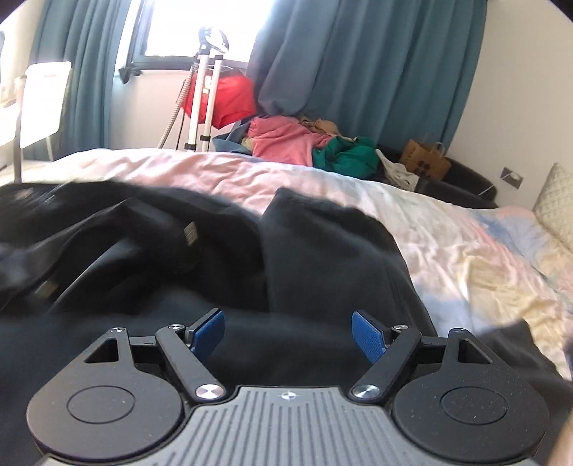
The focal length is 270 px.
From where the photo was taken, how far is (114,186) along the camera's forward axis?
271 millimetres

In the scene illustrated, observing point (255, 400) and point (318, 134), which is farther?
point (318, 134)

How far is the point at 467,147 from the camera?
155.5 centimetres

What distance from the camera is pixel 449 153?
5.729 feet

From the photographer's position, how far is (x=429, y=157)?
148.5 centimetres

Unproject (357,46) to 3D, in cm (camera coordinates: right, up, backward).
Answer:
(40.9, 123.3, -123.4)

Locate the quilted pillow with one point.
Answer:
(557, 201)

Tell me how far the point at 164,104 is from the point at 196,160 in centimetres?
122.5

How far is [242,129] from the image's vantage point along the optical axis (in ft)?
4.165

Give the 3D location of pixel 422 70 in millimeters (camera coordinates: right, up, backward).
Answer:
(909, 1242, -1370)

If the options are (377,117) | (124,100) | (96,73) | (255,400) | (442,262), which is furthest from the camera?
(377,117)

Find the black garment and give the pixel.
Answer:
[222, 251]

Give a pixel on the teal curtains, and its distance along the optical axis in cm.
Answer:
(358, 65), 131.3 cm

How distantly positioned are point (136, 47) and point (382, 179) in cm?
168.9

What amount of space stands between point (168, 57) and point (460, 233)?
1.711m

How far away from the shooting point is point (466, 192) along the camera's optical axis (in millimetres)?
1129

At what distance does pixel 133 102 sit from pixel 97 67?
1.183 feet

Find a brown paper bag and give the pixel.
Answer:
[424, 160]

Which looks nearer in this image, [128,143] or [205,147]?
[205,147]

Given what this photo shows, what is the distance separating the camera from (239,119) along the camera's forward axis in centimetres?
115.0

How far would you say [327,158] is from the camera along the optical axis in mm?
1202
